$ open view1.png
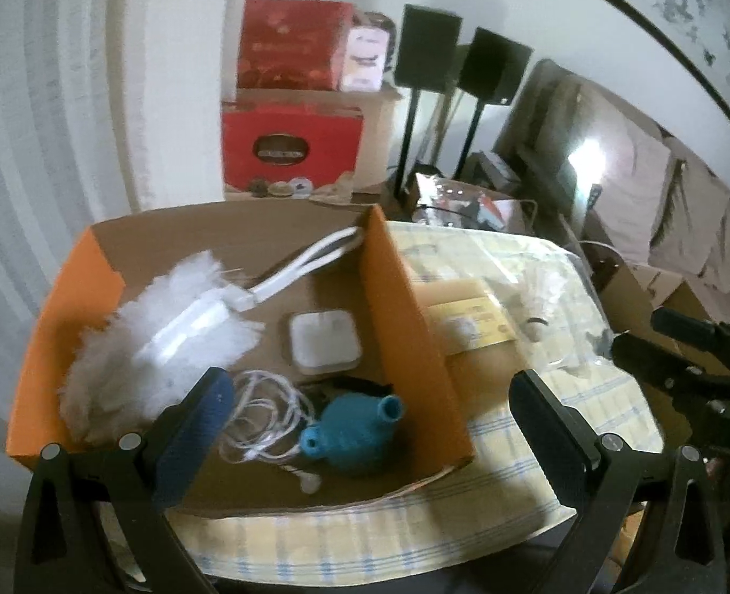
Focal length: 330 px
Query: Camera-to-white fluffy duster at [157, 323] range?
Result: Approximately 222 millimetres
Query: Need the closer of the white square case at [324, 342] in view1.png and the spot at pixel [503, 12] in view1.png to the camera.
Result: The white square case at [324, 342] in view1.png
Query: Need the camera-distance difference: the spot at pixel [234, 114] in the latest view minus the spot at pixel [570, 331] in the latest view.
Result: Approximately 166 millimetres
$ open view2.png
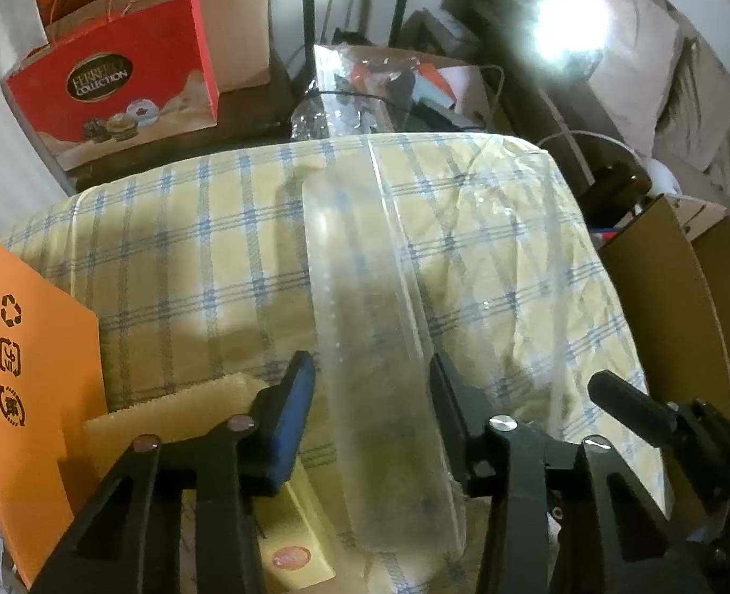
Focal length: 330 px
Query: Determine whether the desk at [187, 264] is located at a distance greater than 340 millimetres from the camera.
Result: No
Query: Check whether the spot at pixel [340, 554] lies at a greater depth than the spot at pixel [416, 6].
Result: No
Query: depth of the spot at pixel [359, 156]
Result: Approximately 216 millimetres
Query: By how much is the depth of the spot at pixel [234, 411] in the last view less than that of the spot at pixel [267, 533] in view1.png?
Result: 86 millimetres
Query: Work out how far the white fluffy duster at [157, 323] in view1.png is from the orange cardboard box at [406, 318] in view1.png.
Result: Approximately 195 millimetres
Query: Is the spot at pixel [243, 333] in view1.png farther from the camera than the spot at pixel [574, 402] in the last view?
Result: Yes
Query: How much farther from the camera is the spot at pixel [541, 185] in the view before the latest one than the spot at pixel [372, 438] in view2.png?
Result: 669 millimetres
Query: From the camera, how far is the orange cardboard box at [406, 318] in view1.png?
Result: Approximately 242 millimetres
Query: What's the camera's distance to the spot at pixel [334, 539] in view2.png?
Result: Approximately 131 millimetres
